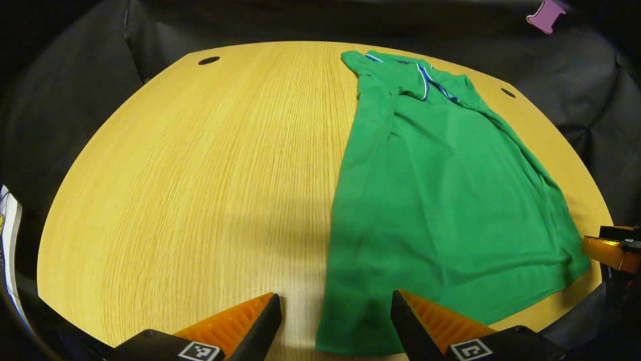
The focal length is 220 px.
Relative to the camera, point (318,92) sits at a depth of 279 millimeters.
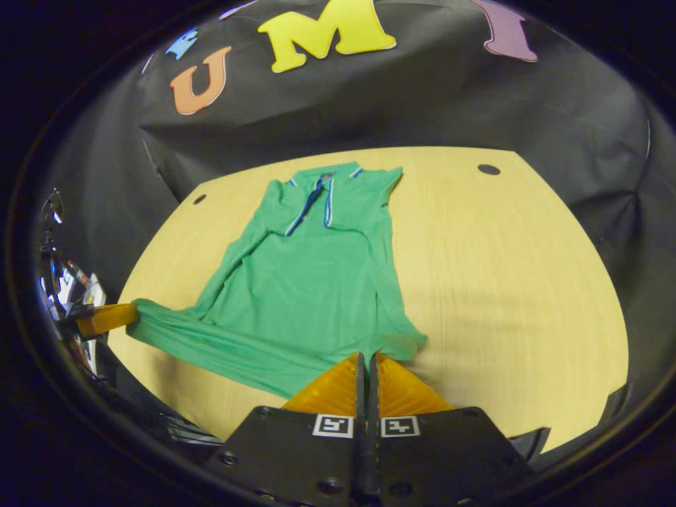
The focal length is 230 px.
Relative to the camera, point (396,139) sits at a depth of 586 millimeters.
